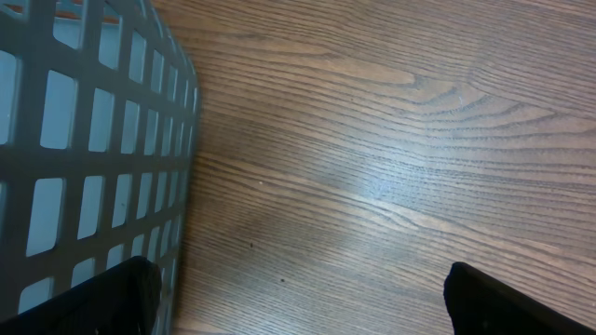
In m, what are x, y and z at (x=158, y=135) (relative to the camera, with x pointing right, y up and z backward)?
(-0.093, 0.022, -0.199)

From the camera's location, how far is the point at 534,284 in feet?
0.913

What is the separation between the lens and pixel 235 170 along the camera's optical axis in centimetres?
29.6

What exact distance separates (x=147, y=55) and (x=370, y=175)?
20.6 cm

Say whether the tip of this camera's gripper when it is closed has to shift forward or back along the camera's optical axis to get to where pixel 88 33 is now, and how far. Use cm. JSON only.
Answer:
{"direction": "forward", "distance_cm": 2.5}

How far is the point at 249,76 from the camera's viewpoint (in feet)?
0.971

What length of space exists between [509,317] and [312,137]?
235mm

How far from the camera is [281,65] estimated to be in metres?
0.294

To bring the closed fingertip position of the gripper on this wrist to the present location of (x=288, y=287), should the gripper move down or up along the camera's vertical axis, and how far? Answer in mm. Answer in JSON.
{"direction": "down", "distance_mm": 81}

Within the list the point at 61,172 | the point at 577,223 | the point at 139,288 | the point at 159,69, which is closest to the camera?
the point at 139,288

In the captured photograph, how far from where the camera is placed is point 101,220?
0.141 metres

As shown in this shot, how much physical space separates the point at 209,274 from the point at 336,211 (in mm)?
140

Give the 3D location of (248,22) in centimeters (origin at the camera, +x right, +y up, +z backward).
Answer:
(-5.0, 14.4, -29.6)

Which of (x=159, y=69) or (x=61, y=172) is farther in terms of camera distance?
(x=159, y=69)

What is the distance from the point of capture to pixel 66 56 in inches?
4.31

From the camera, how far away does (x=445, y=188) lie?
0.284 m

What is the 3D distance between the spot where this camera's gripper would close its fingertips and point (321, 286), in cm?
21.2

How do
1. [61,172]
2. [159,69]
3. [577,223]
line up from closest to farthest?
[61,172]
[159,69]
[577,223]

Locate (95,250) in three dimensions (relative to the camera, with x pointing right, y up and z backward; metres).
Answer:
(-0.094, -0.038, -0.139)

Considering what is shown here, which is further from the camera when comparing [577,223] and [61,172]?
[577,223]

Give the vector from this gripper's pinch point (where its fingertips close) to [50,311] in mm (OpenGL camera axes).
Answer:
(-49, 5, 35)

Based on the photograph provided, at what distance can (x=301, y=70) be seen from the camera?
0.293 metres

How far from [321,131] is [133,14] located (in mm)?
180

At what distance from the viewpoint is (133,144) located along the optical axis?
6.51 inches

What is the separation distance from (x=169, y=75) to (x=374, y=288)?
0.254m

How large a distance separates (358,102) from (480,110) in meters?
0.114

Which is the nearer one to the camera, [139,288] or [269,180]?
[139,288]
